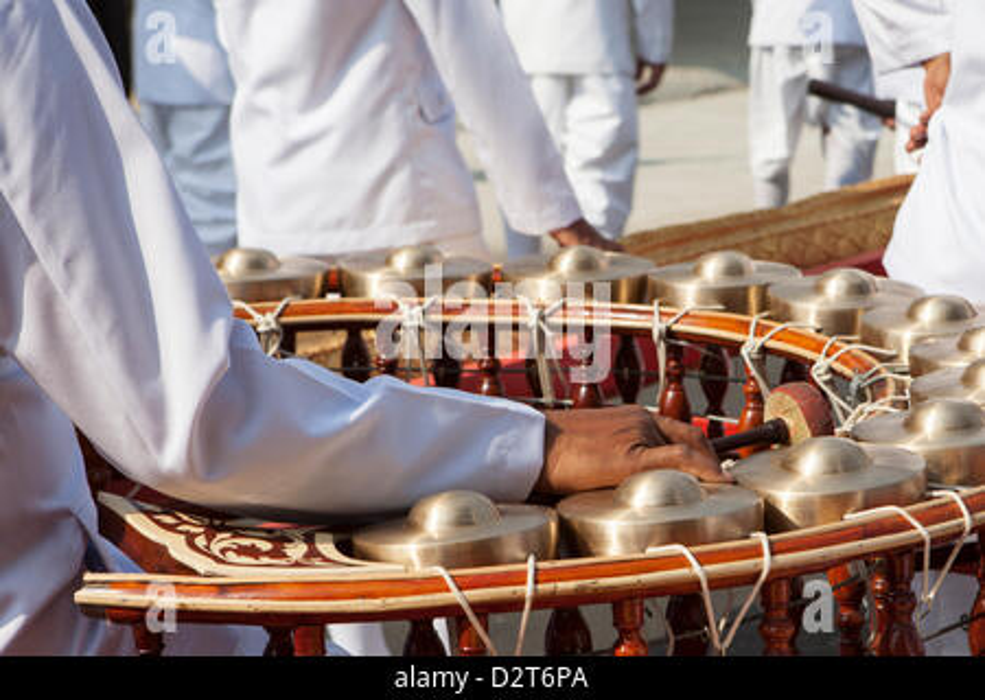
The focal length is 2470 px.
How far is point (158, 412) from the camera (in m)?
1.93
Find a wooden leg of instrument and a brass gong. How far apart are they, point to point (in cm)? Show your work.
Wooden leg of instrument: pixel (902, 607), depth ≈ 197.4 cm
Brass gong: pixel (659, 515), depth ≈ 192.8 cm
Offset across the image ≈ 21.1 cm
Depth offset = 197.4 - 192.8 = 4.6 cm
Distance = sqrt(offset across the image^2 + depth offset^2) = sqrt(21.1^2 + 4.6^2) = 21.6 cm
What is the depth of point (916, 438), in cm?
209.4
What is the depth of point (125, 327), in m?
1.92
